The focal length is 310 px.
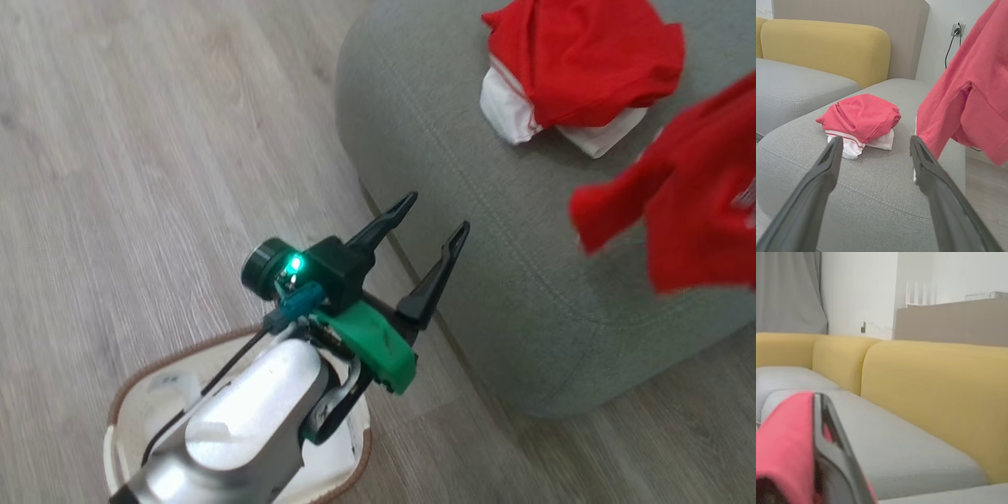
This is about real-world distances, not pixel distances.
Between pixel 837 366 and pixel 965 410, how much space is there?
128.7 centimetres

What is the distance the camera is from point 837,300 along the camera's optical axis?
3.224 metres

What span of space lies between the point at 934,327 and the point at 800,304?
2274mm

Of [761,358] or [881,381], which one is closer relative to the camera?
[881,381]

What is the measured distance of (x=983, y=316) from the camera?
4.702 feet

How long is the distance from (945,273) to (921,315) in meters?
0.491

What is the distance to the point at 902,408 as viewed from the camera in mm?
1512

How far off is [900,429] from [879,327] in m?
1.284

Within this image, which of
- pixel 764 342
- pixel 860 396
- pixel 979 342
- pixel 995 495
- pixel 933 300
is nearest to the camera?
pixel 995 495

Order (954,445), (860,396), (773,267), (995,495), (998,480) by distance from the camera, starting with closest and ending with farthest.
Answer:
(995,495)
(998,480)
(954,445)
(860,396)
(773,267)

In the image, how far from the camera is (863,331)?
2654mm

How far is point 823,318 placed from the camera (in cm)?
364.2

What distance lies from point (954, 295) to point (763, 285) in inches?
91.94

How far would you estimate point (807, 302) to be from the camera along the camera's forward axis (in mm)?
3603

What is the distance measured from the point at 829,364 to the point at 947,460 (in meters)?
1.581

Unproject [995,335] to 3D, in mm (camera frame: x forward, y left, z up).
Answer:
(1381, -438, 173)

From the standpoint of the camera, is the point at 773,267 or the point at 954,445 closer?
the point at 954,445

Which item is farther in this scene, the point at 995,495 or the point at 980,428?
the point at 980,428

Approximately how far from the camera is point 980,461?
1.076m

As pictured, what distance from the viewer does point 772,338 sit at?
9.245 ft

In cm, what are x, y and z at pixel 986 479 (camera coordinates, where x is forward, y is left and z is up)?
(102.0, -28.8, -28.9)

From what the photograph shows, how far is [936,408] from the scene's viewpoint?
4.222ft

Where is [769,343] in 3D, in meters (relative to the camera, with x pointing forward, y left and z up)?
(2.817, 1.038, 0.315)
